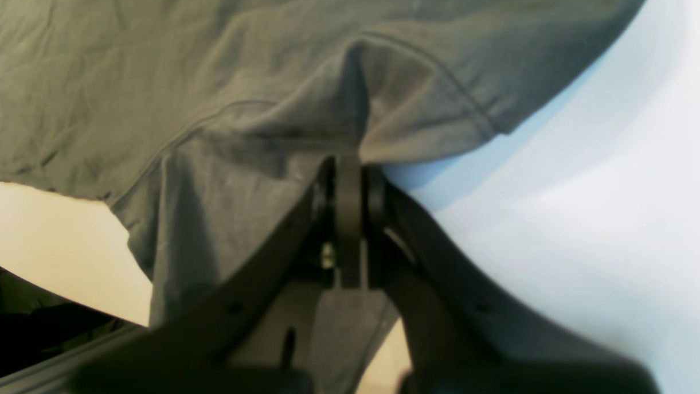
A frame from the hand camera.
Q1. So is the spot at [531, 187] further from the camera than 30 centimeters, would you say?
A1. No

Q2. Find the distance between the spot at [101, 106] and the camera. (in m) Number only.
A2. 0.202

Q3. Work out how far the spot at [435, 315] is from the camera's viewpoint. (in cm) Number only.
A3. 6.6

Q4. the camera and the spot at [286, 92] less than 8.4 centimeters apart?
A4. No

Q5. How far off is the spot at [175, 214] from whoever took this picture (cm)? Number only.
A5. 17.0

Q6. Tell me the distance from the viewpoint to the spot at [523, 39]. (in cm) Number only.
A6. 9.3

